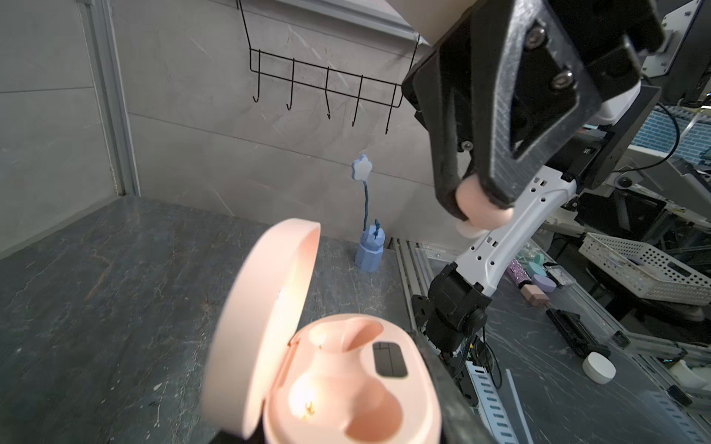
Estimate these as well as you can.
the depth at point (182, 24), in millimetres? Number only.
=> 522
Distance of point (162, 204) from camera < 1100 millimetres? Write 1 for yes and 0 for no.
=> 1
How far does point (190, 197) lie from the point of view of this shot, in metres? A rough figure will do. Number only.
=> 0.69
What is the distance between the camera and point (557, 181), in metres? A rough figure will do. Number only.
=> 0.35
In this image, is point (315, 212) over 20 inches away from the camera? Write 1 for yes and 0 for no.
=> 1
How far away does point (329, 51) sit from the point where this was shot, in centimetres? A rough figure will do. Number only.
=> 54
